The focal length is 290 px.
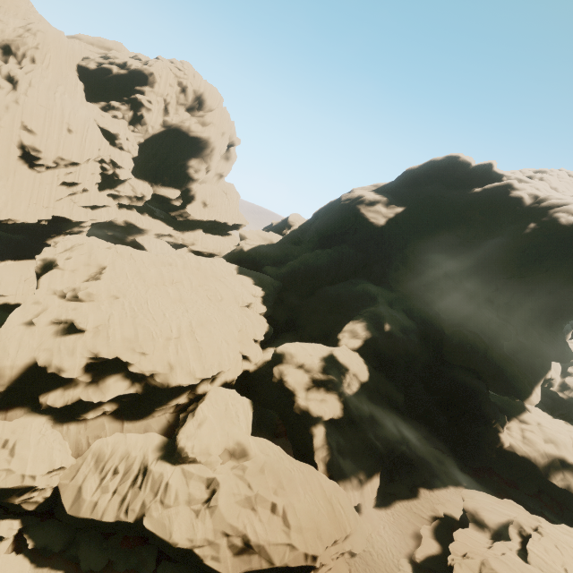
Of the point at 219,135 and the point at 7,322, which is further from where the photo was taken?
the point at 219,135

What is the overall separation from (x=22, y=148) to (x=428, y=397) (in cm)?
6783

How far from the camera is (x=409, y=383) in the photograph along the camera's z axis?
31.0m

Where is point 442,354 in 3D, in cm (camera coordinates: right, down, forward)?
(1895, 831, 3475)

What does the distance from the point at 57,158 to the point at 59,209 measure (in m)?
8.35

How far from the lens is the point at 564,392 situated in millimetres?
38219

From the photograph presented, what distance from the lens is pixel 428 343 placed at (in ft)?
111

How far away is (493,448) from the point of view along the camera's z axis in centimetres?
3131

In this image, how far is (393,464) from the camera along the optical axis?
29078 mm

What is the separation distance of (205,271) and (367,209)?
86.3 ft

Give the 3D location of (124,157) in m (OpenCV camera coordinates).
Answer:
(-35.11, -27.95, 61.91)

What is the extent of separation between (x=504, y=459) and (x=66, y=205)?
249 feet

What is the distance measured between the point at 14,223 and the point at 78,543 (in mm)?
46360

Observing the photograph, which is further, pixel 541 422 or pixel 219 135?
pixel 219 135

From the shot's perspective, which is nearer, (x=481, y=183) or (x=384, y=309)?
(x=384, y=309)

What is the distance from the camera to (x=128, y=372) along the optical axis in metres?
24.1

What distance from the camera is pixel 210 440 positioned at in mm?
21656

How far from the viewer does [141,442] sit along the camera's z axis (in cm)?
2175

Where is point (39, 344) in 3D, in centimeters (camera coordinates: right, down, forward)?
(-2049, 480, 2380)

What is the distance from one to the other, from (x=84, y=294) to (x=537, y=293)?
5024 cm

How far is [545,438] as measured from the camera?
31.5 meters

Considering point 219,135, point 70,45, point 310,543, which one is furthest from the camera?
point 219,135

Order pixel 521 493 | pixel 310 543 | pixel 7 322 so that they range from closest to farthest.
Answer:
pixel 310 543 < pixel 7 322 < pixel 521 493
